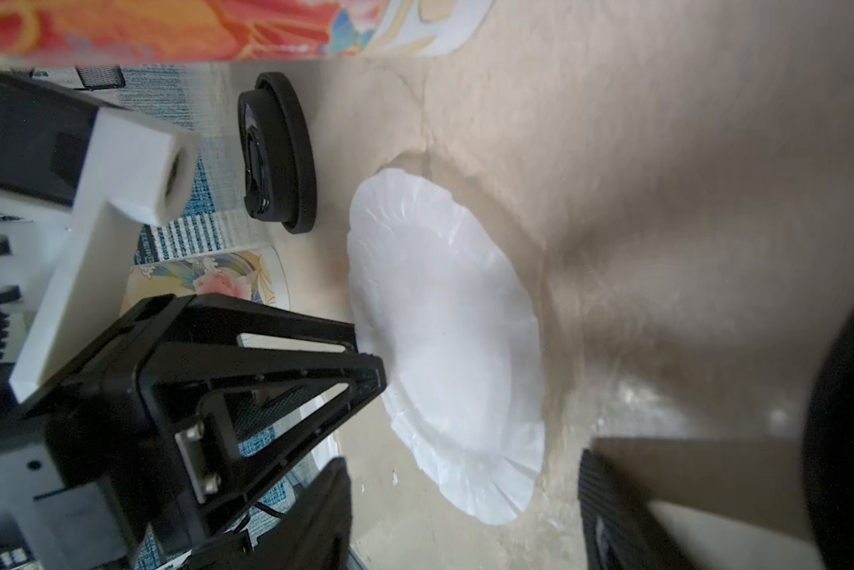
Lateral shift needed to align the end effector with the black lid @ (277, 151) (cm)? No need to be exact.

Left 11 cm.

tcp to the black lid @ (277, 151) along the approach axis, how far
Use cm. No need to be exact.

16 cm.

